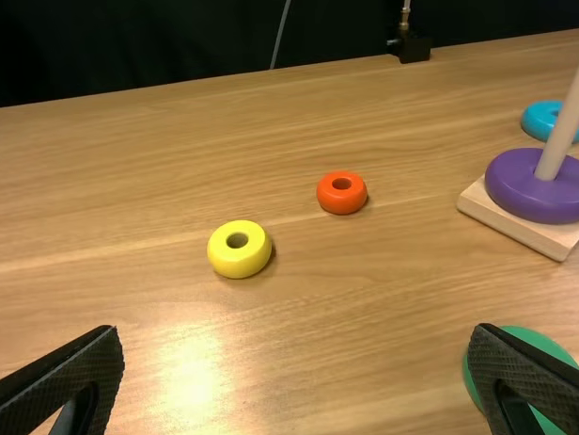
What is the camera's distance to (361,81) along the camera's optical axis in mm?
521

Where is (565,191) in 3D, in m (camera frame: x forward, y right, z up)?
(0.257, 0.195, 0.018)

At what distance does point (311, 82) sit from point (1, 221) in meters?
0.409

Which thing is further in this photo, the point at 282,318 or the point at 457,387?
the point at 282,318

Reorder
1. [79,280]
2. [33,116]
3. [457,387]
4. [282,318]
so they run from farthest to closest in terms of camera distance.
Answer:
[33,116] → [79,280] → [282,318] → [457,387]

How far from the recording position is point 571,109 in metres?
0.236

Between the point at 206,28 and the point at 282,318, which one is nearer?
the point at 282,318

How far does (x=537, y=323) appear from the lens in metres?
0.228

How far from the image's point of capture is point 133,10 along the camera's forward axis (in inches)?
25.27

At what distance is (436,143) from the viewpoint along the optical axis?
0.387m

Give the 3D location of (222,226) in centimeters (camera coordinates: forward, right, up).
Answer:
(28.9, -5.3, -0.7)

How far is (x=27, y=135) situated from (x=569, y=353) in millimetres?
601

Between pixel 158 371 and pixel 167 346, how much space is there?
0.056 ft

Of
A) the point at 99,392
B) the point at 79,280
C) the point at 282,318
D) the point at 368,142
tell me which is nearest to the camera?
the point at 99,392

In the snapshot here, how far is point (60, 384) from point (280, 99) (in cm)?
47.3

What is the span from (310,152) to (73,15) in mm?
547

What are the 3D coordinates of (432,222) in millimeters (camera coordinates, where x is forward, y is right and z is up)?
(301, 118, -4)

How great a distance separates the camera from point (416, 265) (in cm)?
26.9

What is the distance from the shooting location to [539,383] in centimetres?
6.2

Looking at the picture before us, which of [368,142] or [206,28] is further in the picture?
[206,28]

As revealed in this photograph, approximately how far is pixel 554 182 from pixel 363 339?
0.600 feet

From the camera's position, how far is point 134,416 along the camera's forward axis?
8.10 inches

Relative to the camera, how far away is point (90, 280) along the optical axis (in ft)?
0.933
